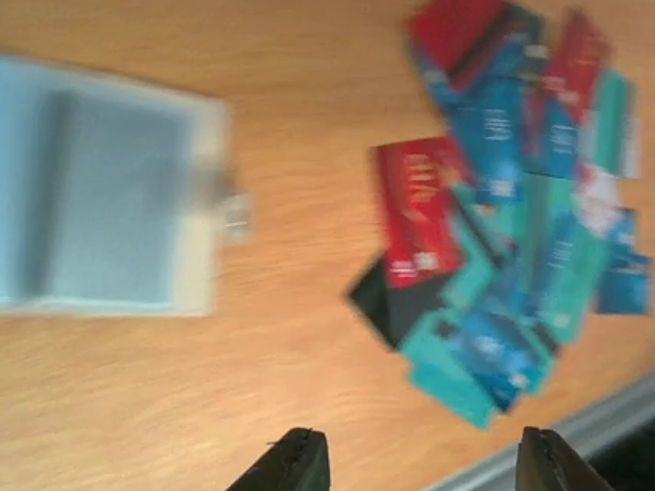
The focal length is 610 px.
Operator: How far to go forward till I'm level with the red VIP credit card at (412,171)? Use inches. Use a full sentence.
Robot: To be level with the red VIP credit card at (412,171), the gripper must still advance 11.2in.
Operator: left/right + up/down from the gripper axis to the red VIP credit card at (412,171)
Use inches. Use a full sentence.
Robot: The alignment correction needed for the red VIP credit card at (412,171) in gripper coordinates is 0.4in to the left and 1.9in down.
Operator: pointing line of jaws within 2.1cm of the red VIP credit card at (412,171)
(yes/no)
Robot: no
